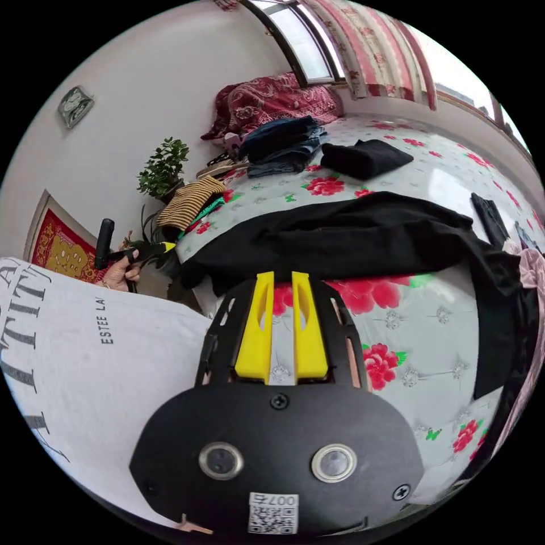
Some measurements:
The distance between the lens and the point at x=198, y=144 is 39.8 inches.
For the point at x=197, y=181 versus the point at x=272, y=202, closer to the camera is the point at x=272, y=202.
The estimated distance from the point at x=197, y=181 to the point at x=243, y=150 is 10.8 inches.
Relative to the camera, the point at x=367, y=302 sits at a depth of 10.5 inches.
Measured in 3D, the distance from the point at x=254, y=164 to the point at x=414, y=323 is 35.4 inches.
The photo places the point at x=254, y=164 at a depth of 27.5 inches.
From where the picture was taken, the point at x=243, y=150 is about 24.3 inches away.
